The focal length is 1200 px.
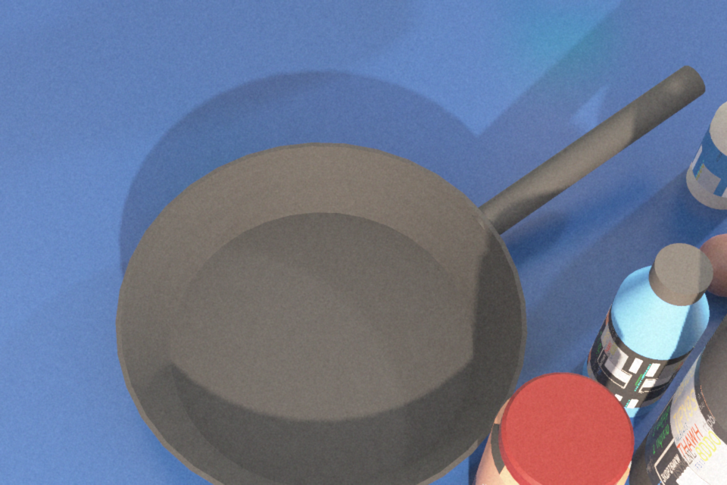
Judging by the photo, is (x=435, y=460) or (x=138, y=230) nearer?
(x=435, y=460)

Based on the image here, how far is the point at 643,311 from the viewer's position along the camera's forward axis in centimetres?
63.1

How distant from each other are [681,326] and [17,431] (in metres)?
0.384

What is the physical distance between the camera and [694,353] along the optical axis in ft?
2.441

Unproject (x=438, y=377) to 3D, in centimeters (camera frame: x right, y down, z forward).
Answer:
(4.6, 8.2, 72.6)

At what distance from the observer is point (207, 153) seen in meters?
0.806

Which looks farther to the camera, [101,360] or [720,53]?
[720,53]

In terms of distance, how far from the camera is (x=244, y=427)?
706 millimetres

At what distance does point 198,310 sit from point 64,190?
0.425 feet

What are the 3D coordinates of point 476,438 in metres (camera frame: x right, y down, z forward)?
(0.063, 0.109, 0.665)

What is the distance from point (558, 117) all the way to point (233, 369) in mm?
290

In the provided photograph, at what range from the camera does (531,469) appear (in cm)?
57.0

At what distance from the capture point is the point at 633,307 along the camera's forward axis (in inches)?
25.03

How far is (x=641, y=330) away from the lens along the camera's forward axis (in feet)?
2.084

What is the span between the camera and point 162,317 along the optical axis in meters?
0.730

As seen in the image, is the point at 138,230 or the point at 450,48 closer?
the point at 138,230

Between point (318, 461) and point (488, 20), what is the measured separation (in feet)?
1.175
